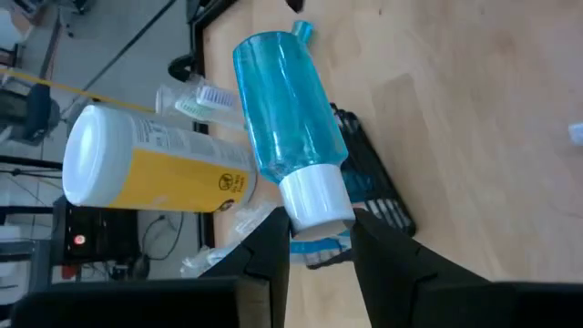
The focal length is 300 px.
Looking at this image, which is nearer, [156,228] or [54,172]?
[156,228]

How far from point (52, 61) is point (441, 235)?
568.1 cm

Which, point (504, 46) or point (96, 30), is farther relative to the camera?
point (96, 30)

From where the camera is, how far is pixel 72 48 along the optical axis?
12.745 feet

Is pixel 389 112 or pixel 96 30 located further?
pixel 96 30

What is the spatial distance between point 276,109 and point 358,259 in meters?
0.059

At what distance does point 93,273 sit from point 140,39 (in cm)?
205.1

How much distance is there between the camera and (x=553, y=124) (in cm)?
24.2

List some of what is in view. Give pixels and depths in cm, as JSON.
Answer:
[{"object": "toothbrushing station", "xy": [369, 173], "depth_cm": 30.4}, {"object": "blue bottle", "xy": [287, 123], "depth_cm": 10.5}]

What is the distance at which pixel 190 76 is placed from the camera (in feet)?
1.842

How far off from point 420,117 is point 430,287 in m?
0.284

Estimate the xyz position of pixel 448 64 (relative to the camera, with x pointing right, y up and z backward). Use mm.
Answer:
(158, 105, -298)

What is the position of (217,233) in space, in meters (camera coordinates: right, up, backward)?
(-0.123, -0.107, -0.472)

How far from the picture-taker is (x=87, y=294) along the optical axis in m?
0.036

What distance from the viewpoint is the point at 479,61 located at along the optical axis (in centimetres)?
28.2

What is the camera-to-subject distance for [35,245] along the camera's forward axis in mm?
2005

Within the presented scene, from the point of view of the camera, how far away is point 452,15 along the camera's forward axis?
30.3cm

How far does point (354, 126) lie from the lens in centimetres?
32.6
